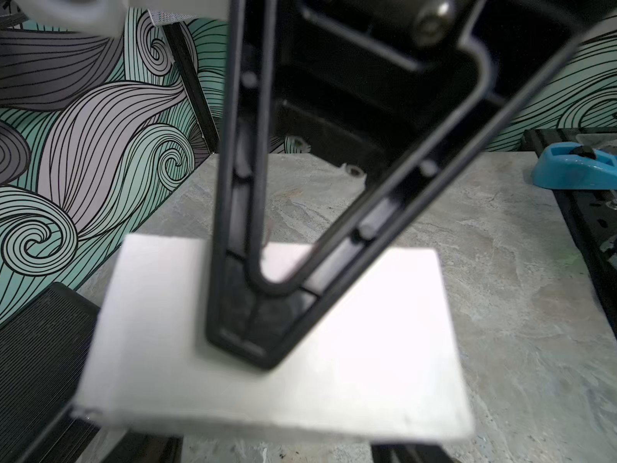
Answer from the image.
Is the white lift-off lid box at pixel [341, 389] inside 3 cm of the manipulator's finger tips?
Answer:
no
